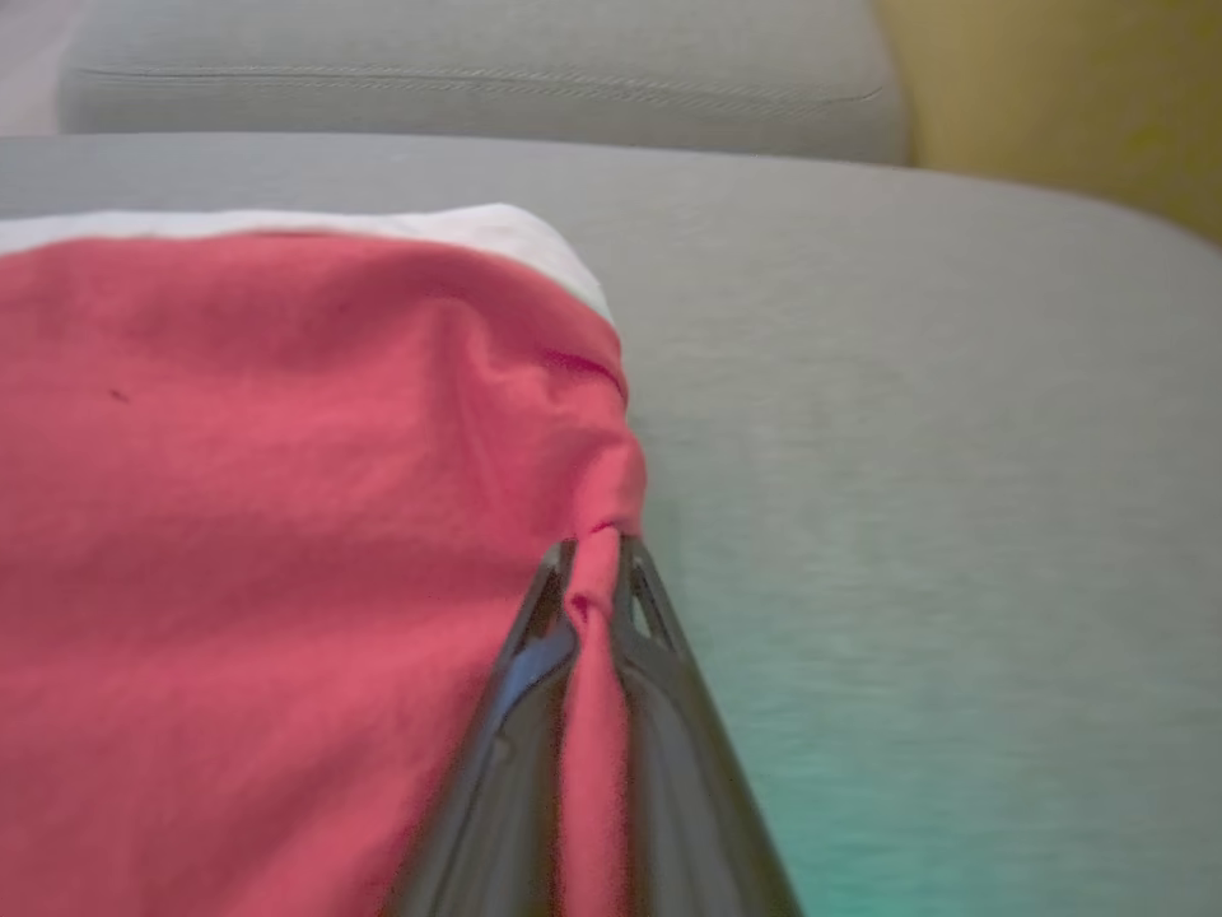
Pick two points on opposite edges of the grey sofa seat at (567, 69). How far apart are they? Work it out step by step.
Actual span ≈ 52.0 cm
Edge pixels: (69, 51), (895, 81)
Apparent span = √((895 − 69)² + (81 − 51)²) = 827 px
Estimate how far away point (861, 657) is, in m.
0.123
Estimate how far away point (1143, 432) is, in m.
0.165
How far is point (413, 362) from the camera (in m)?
0.146
